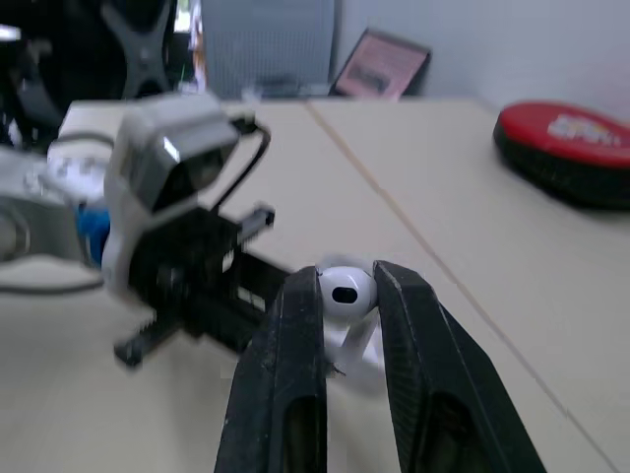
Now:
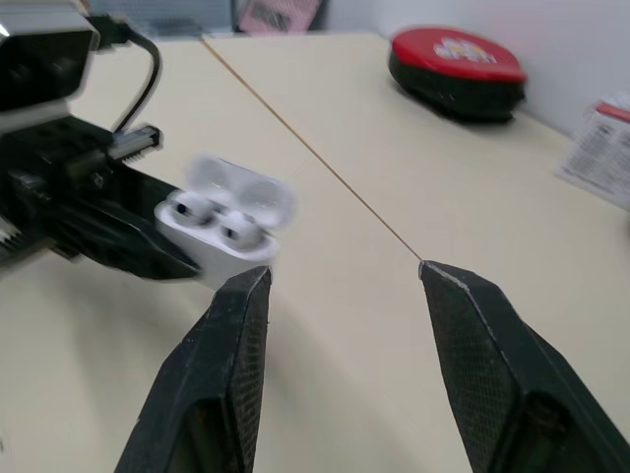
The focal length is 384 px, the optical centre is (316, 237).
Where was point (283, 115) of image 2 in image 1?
[382, 189]
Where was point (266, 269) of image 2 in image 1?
on the gripper
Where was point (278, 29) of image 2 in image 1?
[376, 90]
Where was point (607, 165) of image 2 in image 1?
out of view
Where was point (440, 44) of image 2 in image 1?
[553, 122]
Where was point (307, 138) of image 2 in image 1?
[407, 216]
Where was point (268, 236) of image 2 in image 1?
moved
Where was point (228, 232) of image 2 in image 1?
moved
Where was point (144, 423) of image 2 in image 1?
on the gripper
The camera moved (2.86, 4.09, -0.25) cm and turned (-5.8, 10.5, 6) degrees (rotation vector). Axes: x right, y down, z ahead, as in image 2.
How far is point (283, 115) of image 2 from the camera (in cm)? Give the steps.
Match in image 1: (382, 189)
Lens distortion: small
With the camera's turn undone = (382, 189) rotated by (5.8, -10.5, -6) degrees = (304, 147)
Disparity in y = 147 − 115 = 32 px
Pixels from centre = 147 − 237 = -90 px
Depth = (focal length × move down − pixels from centre × move ahead) ÷ disparity = (384 × 4.09 − (-90) × (-0.25)) ÷ 32 = (1570.56 − 22.5) ÷ 32 = 1548.06 ÷ 32 = 48.4 cm
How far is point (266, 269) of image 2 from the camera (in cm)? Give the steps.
Match in image 1: it moves with the camera, so can't triangulate
Depth by eye ≈ 9.9 cm
